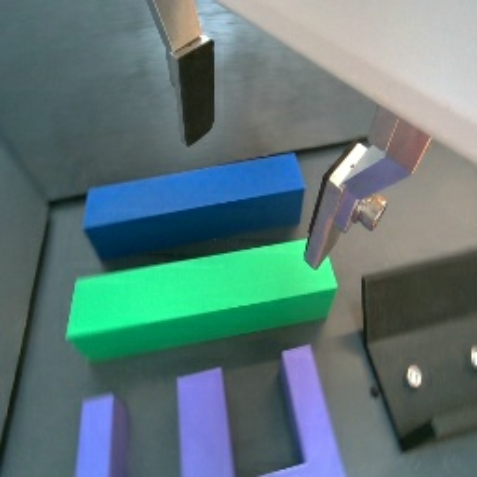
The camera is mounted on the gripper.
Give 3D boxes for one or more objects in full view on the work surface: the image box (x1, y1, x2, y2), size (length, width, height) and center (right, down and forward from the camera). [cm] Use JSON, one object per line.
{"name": "green rectangular block", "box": [67, 240, 337, 360], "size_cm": [19.6, 3.8, 3.7], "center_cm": [-2.7, 3.9, 23.5]}
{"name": "blue rectangular block", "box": [84, 153, 304, 259], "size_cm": [19.5, 3.7, 3.8], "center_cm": [-3.9, -2.1, 28.0]}

